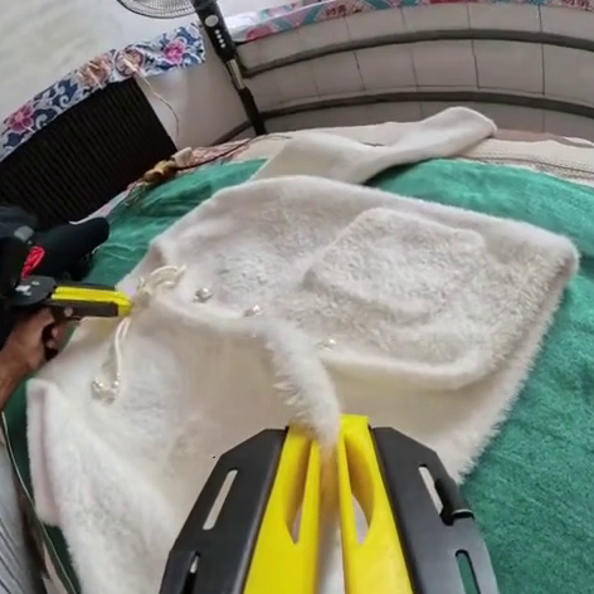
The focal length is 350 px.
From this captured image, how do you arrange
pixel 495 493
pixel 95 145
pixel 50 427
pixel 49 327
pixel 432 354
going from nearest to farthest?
1. pixel 495 493
2. pixel 432 354
3. pixel 50 427
4. pixel 49 327
5. pixel 95 145

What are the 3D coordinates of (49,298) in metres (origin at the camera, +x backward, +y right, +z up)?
(-0.432, -0.335, 0.023)

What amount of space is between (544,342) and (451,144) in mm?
421

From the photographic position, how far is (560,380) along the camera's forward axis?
0.730 feet

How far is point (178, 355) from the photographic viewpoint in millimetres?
399

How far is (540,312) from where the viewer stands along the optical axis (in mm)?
252

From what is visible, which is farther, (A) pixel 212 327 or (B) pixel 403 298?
(A) pixel 212 327

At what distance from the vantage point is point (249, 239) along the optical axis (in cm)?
50.8

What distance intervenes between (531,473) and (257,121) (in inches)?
60.35

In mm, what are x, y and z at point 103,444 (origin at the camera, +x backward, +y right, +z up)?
(-330, -214, -142)

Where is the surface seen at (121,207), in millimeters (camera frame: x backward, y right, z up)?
(-1052, -532, 305)

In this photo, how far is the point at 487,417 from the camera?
0.211 metres

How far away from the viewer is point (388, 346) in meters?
0.287

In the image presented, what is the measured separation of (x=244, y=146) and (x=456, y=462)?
0.996m

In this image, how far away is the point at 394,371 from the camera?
9.54 inches

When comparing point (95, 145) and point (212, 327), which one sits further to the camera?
point (95, 145)

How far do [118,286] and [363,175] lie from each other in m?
0.430

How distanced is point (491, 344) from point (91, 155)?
56.03 inches

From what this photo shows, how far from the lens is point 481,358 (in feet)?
0.757

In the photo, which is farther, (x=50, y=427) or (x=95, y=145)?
(x=95, y=145)

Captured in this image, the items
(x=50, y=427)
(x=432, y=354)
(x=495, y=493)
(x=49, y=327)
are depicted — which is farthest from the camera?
(x=49, y=327)

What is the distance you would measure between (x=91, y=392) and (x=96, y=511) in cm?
21.0

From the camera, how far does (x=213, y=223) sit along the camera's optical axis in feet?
1.895
